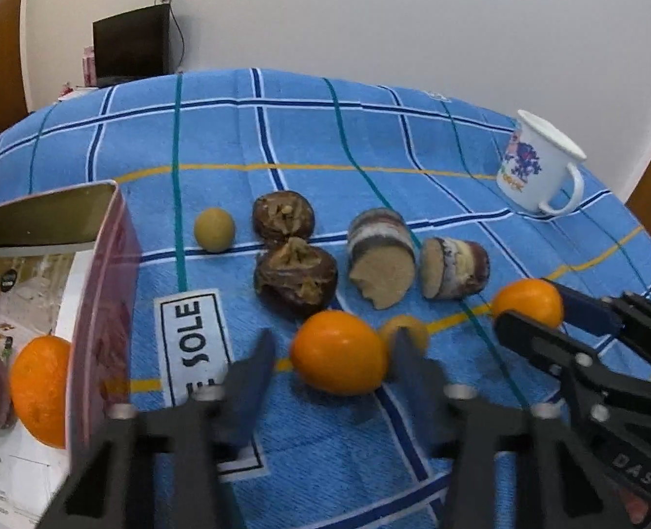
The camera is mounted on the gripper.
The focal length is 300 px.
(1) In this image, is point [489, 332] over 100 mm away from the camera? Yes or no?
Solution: yes
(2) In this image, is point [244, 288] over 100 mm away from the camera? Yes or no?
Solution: yes
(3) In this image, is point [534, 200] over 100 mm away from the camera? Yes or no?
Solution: yes
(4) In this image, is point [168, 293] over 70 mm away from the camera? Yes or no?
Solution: yes
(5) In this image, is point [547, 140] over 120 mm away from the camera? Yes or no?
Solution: yes
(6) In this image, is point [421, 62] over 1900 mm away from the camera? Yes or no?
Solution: no
